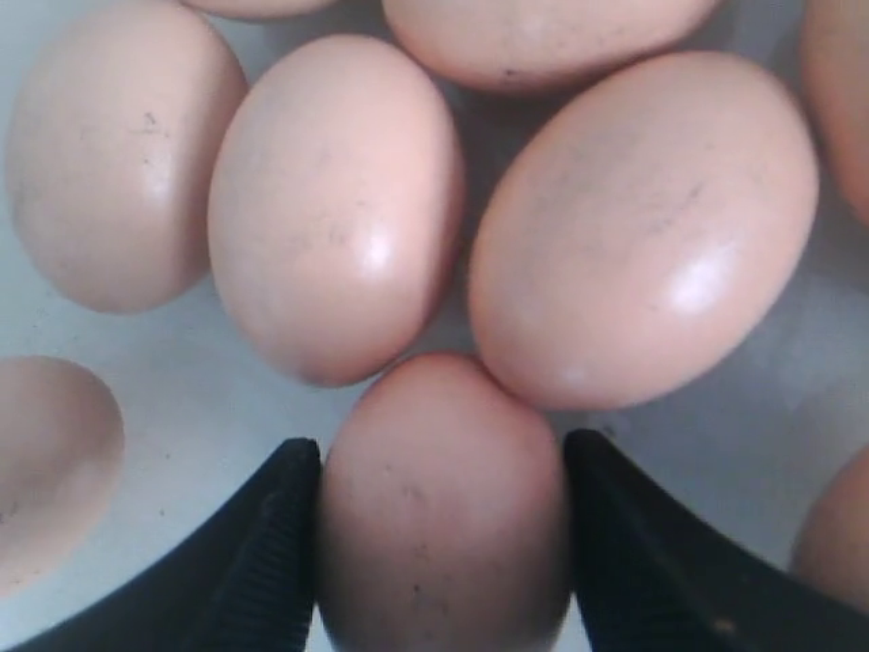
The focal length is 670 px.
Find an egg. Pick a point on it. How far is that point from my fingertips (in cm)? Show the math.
Where the fingertips would meet: at (440, 487), depth ≈ 12.0 cm
Egg: at (644, 231), depth ≈ 8.0 cm
Forward = object depth − fingertip depth = 8.0 − 12.0 = -4.0 cm
Right of the fingertips ≈ 2.4 cm
Down from the fingertips ≈ -4.2 cm
Straight-line distance = √(forward² + right² + down²) = √((-4.0)² + 2.4² + (-4.2)²) = 6.3 cm
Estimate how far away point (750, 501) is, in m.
0.124
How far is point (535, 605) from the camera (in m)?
0.087
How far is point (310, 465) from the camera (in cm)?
10.8
